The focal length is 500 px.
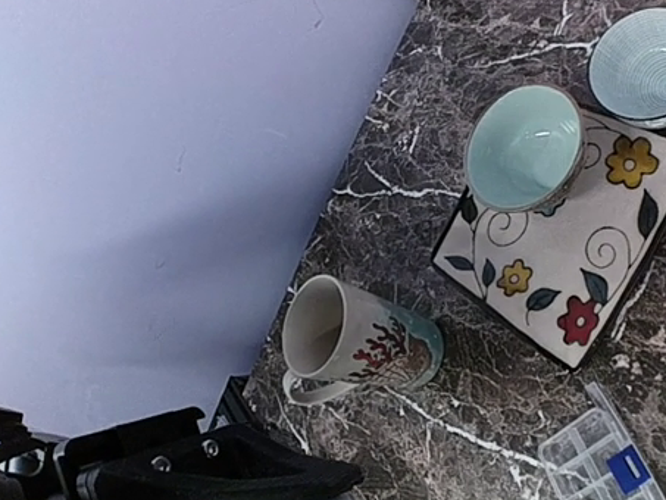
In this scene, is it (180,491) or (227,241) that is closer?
(180,491)

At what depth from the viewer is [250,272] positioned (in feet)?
2.549

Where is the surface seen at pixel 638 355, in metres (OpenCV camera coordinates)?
(0.234, 0.077, 0.330)

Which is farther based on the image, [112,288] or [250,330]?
[250,330]

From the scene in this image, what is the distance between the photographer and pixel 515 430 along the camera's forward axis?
39.5 cm

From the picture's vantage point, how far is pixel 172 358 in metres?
0.755

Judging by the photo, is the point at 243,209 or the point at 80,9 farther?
the point at 243,209

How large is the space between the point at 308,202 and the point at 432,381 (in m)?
0.389

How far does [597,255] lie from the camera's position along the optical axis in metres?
0.374

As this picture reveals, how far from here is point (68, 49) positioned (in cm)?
55.7

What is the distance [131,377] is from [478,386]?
54.2 centimetres

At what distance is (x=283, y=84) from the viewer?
28.00 inches

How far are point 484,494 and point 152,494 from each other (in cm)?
35.9

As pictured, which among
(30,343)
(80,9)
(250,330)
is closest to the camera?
(80,9)

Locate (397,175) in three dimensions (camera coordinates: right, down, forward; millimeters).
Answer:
(81, -94, 630)

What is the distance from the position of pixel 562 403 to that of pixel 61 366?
67.3cm

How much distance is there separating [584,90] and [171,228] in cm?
55.8

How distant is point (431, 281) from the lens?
529 mm

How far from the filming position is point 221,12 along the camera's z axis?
2.093 ft

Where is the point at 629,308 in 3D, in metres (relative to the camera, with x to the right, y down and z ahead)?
(0.234, 0.042, 0.348)

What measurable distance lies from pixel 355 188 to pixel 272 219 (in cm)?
14.7

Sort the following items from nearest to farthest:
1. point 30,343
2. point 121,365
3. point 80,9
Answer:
point 80,9 → point 30,343 → point 121,365

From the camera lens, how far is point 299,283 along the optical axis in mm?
744
